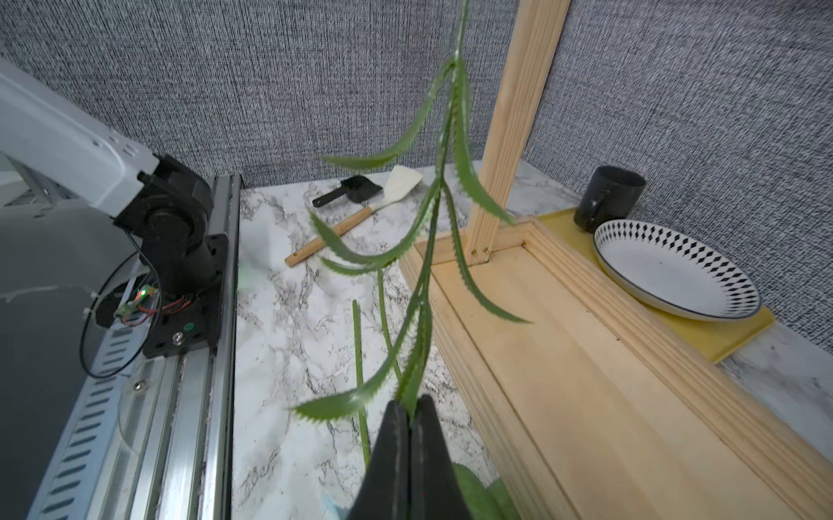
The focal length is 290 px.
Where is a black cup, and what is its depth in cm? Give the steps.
Position in the image: (614, 188)
Edges: (593, 232), (624, 169)
Size in pixels = √((624 − 593)² + (232 − 169)²) = 70 px
Actual size ≈ 12.4 cm
Depth = focal length × actual size / size in pixels = 290 × 12.4 / 70 = 51.4 cm
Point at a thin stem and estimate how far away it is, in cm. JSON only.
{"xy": [357, 316], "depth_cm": 36.9}
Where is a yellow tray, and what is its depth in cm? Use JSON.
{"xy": [716, 338], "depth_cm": 38.0}
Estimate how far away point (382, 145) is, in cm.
72.9
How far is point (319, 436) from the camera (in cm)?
27.4
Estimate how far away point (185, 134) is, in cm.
57.5
